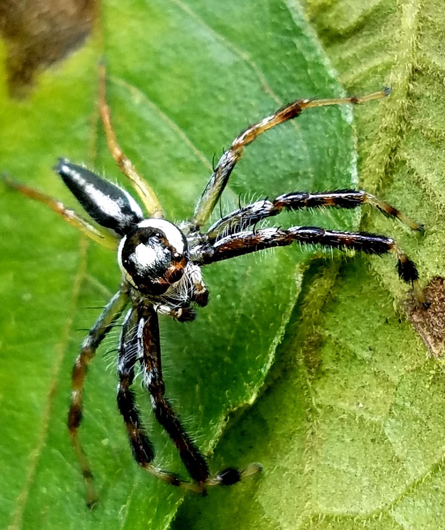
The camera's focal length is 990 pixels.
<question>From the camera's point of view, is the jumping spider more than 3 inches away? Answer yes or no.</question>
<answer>No</answer>
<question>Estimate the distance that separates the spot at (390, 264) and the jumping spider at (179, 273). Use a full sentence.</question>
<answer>Taking depth into account, the spot at (390, 264) and the jumping spider at (179, 273) are 0.3 inches apart.</answer>
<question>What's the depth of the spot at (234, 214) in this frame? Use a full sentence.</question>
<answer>Relative to the camera, the spot at (234, 214) sits at a depth of 1.5 inches.</answer>
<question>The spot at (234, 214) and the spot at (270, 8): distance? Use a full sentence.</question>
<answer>Measured in 3D, the distance from the spot at (234, 214) to the spot at (270, 8) is 0.3 inches.</answer>
